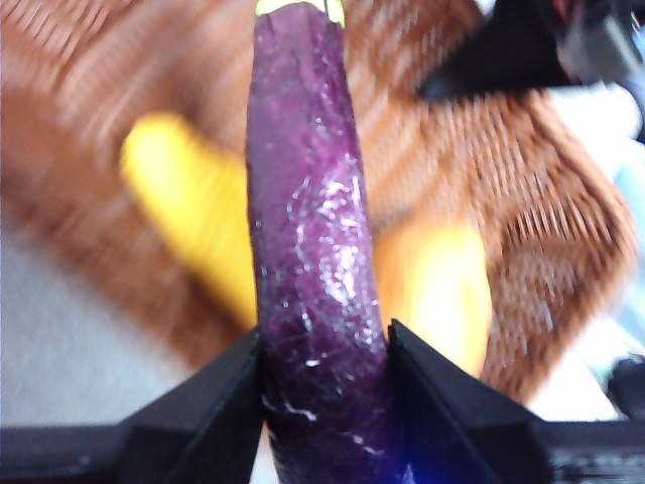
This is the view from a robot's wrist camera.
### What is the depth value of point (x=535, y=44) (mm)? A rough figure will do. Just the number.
182

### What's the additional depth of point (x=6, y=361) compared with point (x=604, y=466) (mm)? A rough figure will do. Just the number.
240

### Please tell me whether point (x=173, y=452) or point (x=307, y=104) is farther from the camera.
point (x=307, y=104)

